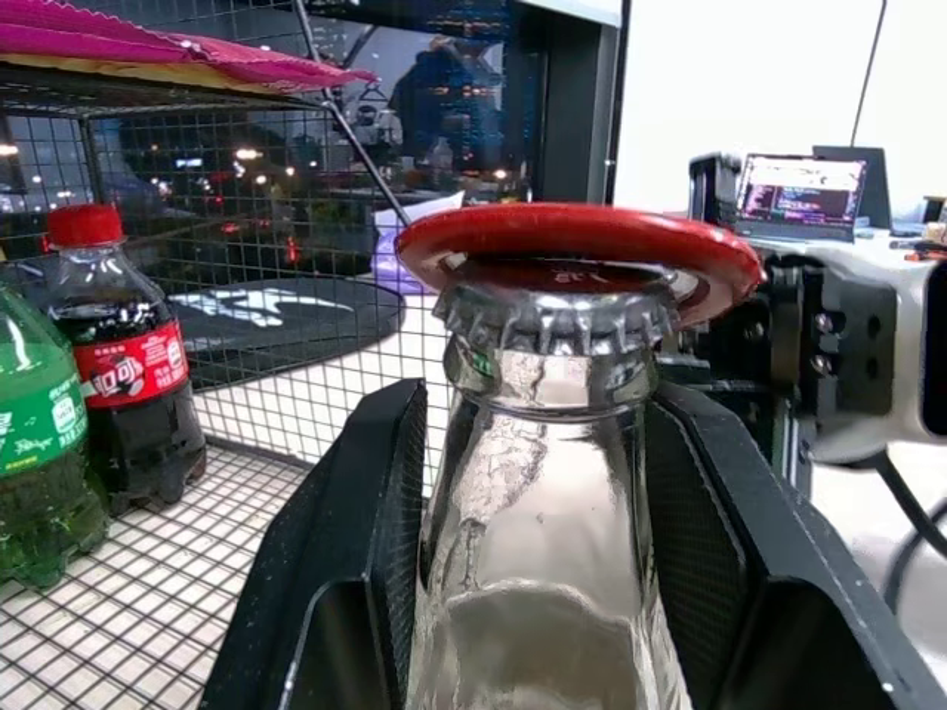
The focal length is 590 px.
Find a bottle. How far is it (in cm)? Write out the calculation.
Position in the image: (113, 314)
Opposite edges: (82, 205), (165, 502)
Size in pixels = √((165 − 82)² + (502 − 205)²) = 308 px
True size ≈ 15.8 cm
Depth = focal length × true size ÷ size in pixels = 590 × 15.8 ÷ 308 = 30.3 cm
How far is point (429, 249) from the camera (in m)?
0.082
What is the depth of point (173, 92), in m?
0.226
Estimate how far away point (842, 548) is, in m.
0.061
